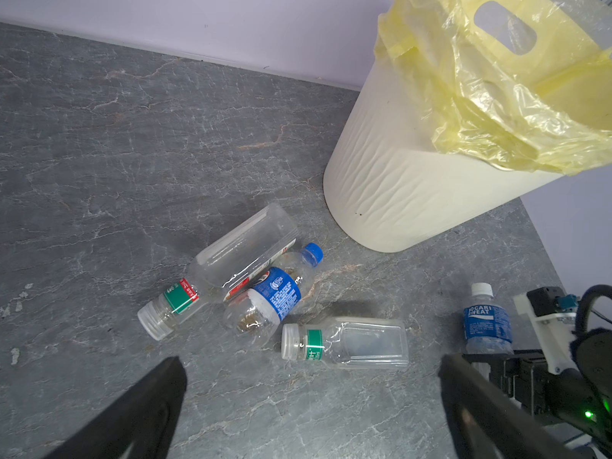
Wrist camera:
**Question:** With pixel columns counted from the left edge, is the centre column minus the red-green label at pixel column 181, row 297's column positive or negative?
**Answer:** positive

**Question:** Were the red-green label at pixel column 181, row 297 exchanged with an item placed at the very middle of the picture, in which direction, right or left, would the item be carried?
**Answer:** left

